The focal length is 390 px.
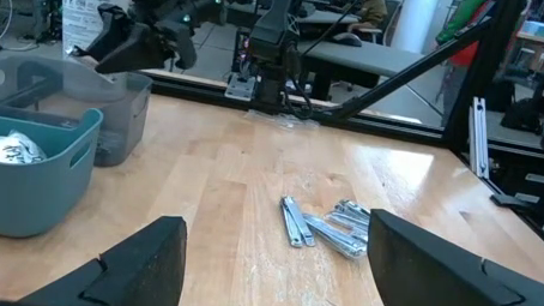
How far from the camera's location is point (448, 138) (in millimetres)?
751

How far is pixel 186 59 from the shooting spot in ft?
1.492

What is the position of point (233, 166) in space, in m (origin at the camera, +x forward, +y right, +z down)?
(0.514, -0.053, 0.018)

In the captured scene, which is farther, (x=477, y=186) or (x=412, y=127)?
(x=412, y=127)

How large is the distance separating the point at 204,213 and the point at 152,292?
33.3 centimetres

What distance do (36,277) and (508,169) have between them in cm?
78.9

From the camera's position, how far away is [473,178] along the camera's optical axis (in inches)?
25.36

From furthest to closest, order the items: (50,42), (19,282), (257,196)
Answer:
1. (50,42)
2. (257,196)
3. (19,282)

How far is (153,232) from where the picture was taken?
86mm

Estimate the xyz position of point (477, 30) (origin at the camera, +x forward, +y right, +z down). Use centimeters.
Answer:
(67.6, 34.2, -20.4)

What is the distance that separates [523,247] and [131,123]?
0.478 metres

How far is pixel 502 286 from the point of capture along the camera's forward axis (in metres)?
0.067

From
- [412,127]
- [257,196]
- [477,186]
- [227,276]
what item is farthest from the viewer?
[412,127]

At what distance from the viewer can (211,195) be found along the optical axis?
17.20 inches

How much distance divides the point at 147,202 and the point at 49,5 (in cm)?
461.8

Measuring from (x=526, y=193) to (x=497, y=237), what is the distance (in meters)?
0.365

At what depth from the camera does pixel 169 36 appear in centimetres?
43.9

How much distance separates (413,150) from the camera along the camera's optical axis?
0.710 m

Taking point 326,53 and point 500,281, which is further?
point 326,53

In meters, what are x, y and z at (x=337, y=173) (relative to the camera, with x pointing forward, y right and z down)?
(0.560, 0.091, 0.029)

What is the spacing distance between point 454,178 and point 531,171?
24.2cm

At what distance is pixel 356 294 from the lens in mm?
338

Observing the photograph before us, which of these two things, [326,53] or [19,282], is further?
[326,53]
